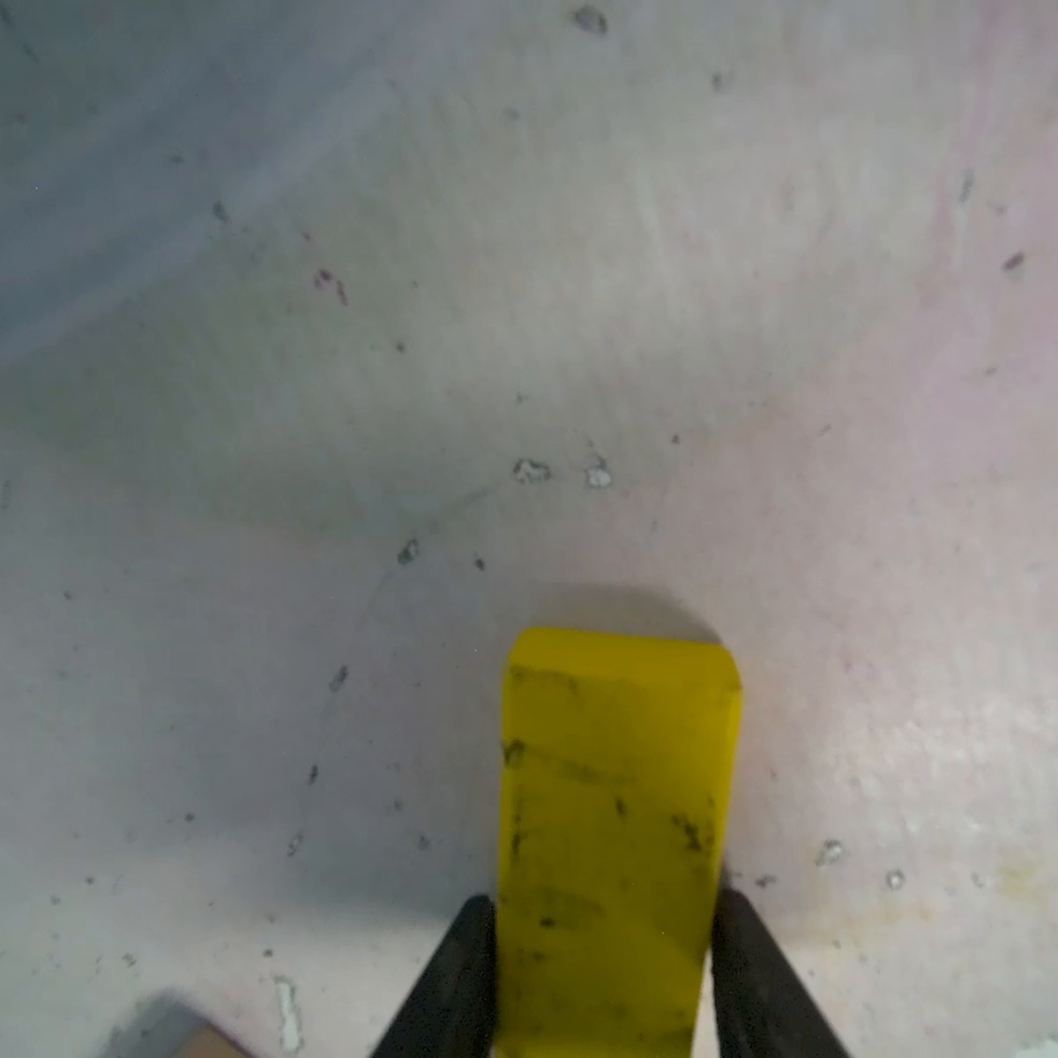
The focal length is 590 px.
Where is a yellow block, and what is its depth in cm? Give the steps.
Location: (618, 707)
Endpoints: (501, 842), (721, 848)
Size in pixels = √((721 − 501)² + (848 − 842)²) = 220 px
True size ≈ 2.9 cm
Distance = focal length × true size / size in pixels = 590 × 2.9 / 220 = 7.8 cm
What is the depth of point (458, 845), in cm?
9.3
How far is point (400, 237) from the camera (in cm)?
7.3
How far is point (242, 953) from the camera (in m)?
0.102
